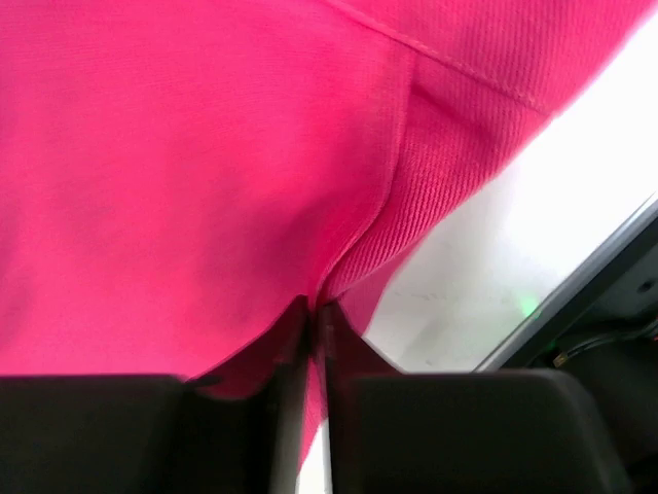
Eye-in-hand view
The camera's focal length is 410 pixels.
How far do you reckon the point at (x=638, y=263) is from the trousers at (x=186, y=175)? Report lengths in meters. They're about 0.206 meters apart.
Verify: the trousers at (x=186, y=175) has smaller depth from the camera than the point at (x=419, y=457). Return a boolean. false
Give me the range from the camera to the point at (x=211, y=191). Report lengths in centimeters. Looks like 15.4 centimeters.
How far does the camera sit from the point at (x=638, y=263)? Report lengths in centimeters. 19.0 centimeters or so.
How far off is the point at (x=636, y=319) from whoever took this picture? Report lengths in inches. 8.2 inches, roughly.
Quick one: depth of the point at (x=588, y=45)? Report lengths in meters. Roughly 0.126 meters from the viewpoint.
